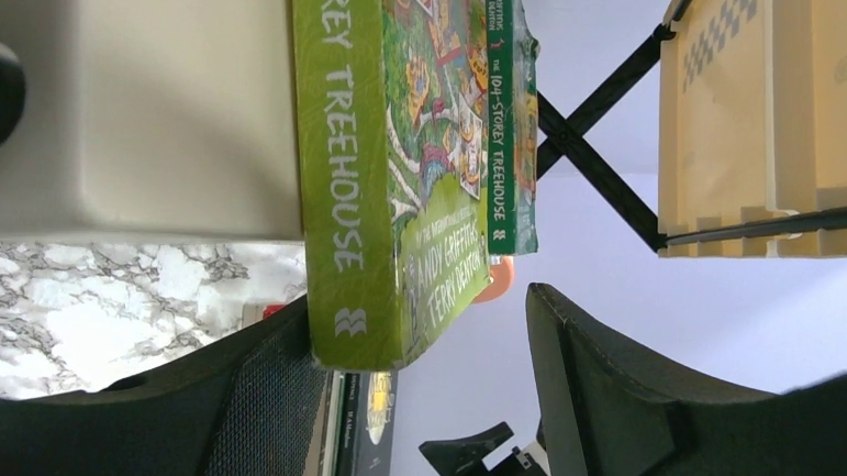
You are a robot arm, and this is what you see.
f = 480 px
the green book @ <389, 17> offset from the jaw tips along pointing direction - 3 cm.
